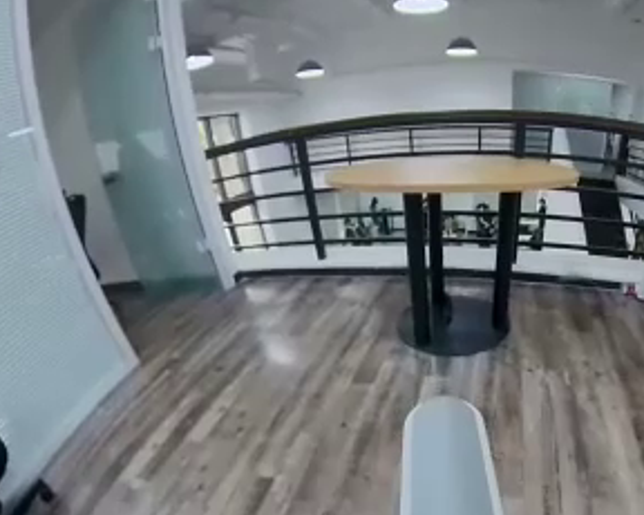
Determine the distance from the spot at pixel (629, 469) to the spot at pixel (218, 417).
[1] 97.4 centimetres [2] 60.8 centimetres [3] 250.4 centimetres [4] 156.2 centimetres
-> 4
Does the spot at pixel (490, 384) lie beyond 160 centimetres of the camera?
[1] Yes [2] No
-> 2
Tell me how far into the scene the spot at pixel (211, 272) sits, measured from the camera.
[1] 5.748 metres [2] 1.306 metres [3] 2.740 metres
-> 3
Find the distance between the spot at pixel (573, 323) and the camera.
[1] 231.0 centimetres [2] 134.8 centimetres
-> 2
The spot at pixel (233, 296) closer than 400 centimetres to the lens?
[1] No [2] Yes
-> 2
